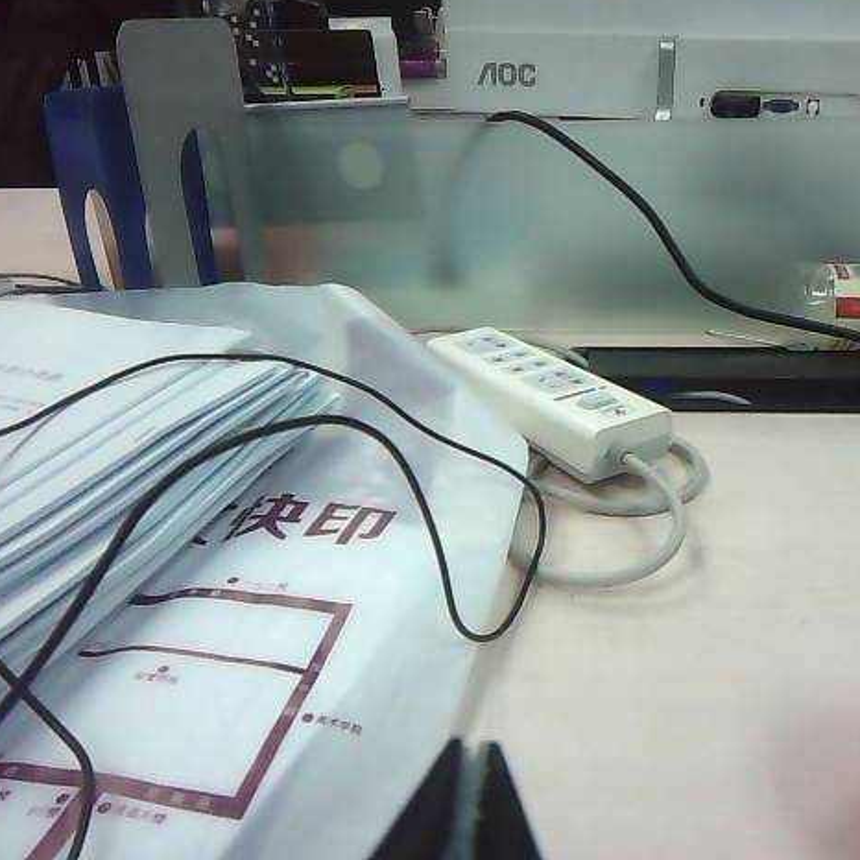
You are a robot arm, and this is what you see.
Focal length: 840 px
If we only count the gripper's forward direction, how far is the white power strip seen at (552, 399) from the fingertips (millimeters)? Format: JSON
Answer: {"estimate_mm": 357}
